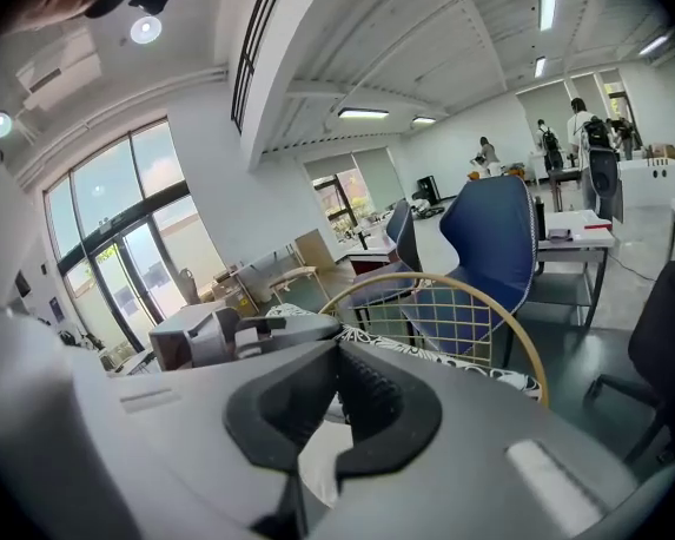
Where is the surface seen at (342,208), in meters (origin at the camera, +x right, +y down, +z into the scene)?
(0.112, -1.456, 4.012)

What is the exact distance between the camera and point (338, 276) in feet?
9.31

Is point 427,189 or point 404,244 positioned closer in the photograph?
point 404,244

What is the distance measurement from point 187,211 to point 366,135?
4.46 meters

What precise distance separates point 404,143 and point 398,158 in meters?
0.56

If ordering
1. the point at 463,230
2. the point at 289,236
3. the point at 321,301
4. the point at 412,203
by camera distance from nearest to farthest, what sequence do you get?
the point at 463,230 → the point at 321,301 → the point at 289,236 → the point at 412,203

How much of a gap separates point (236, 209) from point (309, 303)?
2096 mm

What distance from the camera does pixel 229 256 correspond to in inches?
108.98

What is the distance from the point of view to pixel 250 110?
1573 millimetres

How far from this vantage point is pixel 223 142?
2.42m

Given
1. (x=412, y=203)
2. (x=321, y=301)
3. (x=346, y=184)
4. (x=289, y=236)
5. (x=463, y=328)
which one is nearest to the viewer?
(x=463, y=328)

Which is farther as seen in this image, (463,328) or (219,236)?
(219,236)

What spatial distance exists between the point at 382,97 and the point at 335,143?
5.301 ft

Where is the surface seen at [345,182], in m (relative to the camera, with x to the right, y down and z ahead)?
(0.202, -2.128, 3.993)

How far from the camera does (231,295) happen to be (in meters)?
2.31

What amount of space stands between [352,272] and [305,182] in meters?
2.11

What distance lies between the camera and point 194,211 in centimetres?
254.5

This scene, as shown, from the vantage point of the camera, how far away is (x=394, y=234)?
3.187ft

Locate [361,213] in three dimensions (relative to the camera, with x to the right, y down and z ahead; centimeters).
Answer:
(59.8, -141.1, 431.2)

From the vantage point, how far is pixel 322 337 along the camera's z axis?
0.18 metres

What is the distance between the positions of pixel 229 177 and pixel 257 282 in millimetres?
1931

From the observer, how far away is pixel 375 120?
121.66 inches

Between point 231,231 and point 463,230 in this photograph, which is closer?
point 463,230
